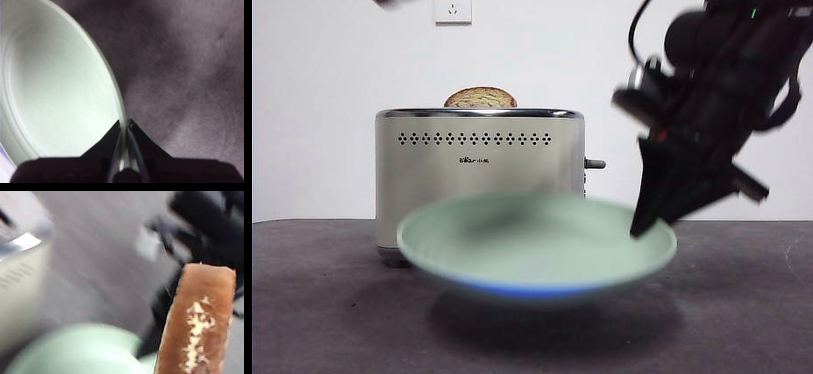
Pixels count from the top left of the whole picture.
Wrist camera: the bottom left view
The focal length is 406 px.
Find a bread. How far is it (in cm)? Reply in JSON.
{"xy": [194, 341], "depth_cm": 9.9}
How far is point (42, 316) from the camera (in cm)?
52.3
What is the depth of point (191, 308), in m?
0.101
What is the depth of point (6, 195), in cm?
37.7
